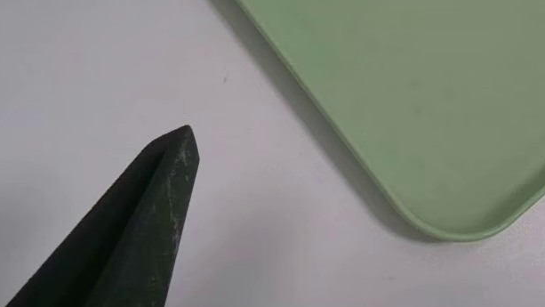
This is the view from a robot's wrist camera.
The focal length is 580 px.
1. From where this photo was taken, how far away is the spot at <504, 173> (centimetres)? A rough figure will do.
24
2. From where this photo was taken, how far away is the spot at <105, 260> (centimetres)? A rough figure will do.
9
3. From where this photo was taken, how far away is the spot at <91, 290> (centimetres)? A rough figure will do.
9
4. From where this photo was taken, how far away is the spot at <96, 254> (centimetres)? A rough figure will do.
9
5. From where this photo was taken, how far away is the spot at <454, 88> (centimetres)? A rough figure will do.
24
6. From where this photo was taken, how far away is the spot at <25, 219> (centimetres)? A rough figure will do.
23
